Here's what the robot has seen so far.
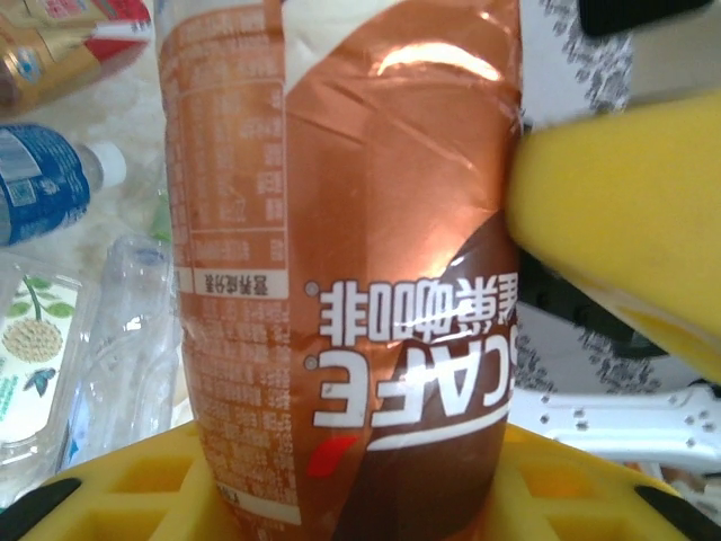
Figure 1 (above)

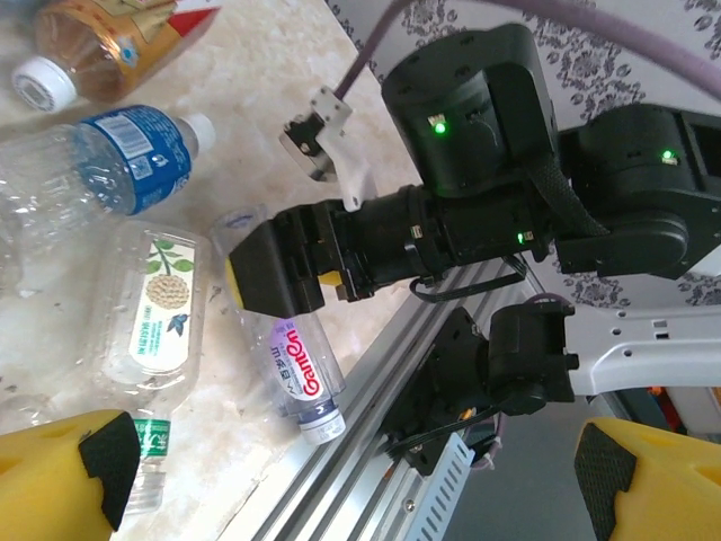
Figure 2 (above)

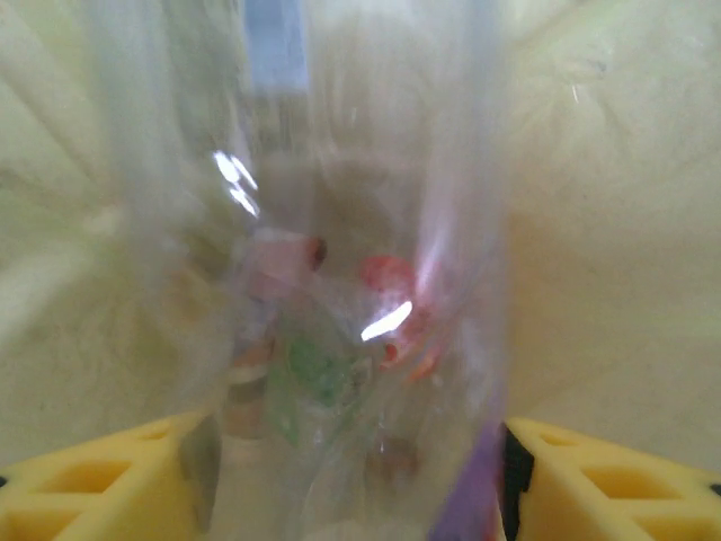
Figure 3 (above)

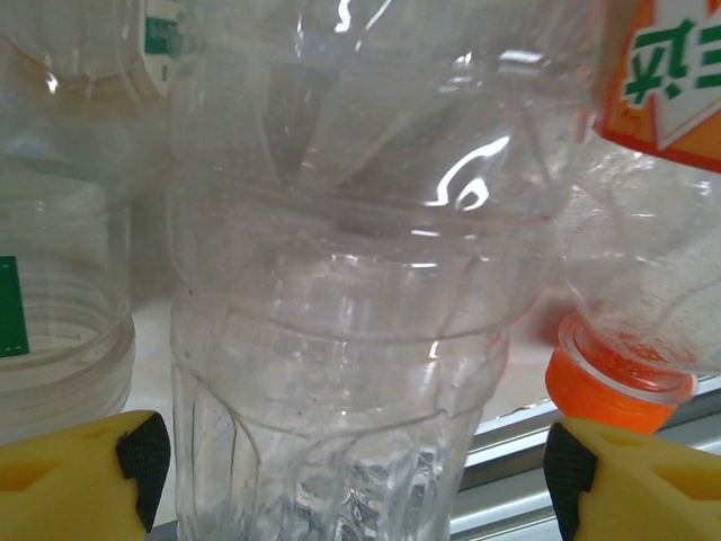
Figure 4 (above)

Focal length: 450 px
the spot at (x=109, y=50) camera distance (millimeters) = 93
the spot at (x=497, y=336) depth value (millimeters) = 132
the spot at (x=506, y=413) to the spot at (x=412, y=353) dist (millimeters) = 50
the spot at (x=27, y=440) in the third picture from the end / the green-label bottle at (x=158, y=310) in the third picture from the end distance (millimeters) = 182
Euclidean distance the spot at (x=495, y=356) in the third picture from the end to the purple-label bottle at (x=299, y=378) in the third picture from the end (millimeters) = 178
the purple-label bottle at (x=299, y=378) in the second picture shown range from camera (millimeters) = 309
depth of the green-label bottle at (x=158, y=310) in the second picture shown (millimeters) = 250
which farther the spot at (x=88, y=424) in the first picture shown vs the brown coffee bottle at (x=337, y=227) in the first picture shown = spot at (x=88, y=424) in the first picture shown
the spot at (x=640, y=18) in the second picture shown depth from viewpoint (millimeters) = 485
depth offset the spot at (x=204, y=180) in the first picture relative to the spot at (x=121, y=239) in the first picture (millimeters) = -256
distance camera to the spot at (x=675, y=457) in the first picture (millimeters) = 343
